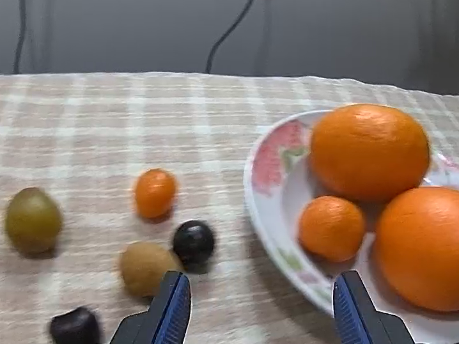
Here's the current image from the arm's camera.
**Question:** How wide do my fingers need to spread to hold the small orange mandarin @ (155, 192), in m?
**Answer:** The small orange mandarin @ (155, 192): about 0.024 m.

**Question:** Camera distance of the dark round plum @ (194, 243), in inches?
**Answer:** Estimated at 7.4 in.

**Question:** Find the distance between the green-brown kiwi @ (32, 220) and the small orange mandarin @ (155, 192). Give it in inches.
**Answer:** Straight line: 2.7 in.

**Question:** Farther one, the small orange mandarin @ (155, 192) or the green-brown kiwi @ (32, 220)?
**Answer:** the small orange mandarin

